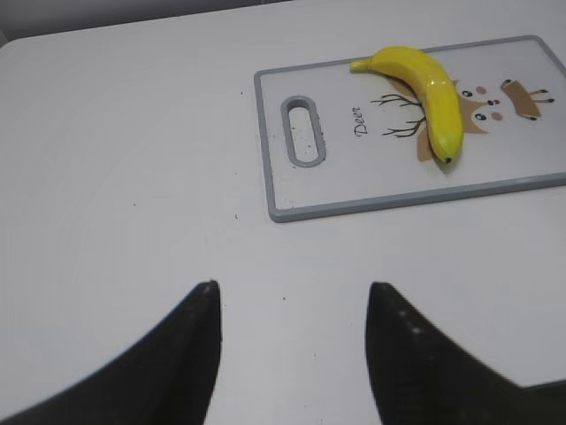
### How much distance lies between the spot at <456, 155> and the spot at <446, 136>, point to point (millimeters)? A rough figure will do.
~32 mm

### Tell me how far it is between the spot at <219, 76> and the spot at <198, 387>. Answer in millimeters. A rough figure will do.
~510 mm

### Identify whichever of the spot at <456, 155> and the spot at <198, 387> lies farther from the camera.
The spot at <456, 155>

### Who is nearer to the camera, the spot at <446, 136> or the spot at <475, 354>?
The spot at <475, 354>

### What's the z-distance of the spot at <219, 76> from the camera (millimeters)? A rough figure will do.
~560 mm

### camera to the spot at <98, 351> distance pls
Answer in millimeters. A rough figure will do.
~358 mm

